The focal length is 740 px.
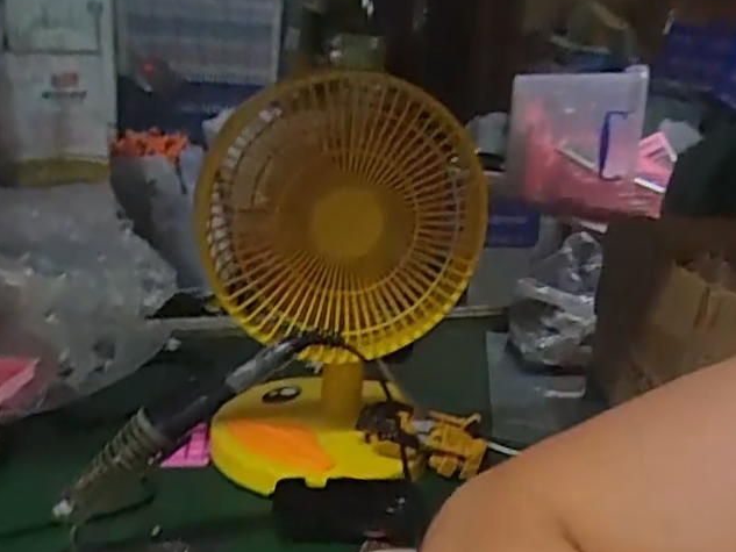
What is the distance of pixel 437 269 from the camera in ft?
1.92

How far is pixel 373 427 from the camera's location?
635 millimetres

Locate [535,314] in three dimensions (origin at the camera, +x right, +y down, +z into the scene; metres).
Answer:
(0.220, 0.051, 0.980)

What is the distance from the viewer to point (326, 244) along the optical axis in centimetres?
65.0

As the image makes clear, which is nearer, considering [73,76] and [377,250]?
[377,250]

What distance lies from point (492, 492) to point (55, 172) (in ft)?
5.30

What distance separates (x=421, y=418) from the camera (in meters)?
0.66

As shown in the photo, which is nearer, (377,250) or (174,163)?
(377,250)

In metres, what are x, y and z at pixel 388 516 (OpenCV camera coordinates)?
(0.016, 0.184, 0.569)

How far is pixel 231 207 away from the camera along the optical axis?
633mm

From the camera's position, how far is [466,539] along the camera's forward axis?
0.903 feet

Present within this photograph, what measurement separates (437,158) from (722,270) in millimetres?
477

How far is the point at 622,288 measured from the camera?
2.894 ft

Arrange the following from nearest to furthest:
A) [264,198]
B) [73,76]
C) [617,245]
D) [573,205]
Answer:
[264,198]
[617,245]
[73,76]
[573,205]

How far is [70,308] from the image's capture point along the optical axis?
0.83 meters

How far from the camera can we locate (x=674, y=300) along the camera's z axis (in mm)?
624

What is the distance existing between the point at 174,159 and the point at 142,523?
4.879 feet

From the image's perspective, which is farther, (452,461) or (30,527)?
(452,461)

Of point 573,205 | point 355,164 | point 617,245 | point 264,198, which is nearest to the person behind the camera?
point 355,164

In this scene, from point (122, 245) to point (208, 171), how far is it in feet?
1.74

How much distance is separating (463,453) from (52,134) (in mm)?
1343

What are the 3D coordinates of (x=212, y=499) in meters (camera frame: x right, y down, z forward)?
(-0.126, 0.181, 0.600)
